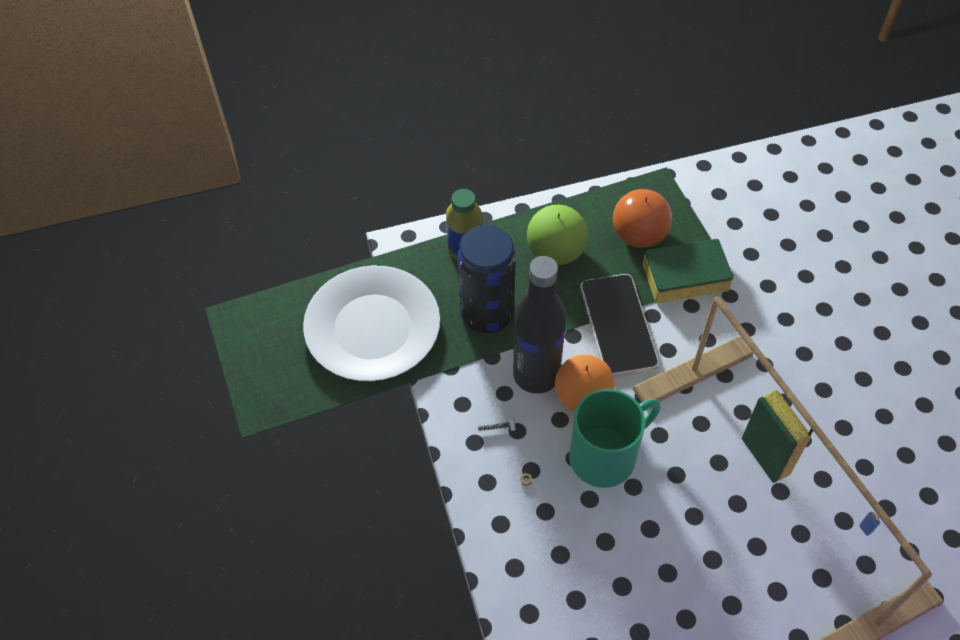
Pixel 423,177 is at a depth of 2.58 meters.
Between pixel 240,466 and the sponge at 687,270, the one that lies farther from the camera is pixel 240,466.
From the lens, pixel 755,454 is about 1.21 meters away.
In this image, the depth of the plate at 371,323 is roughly 1.38 meters.
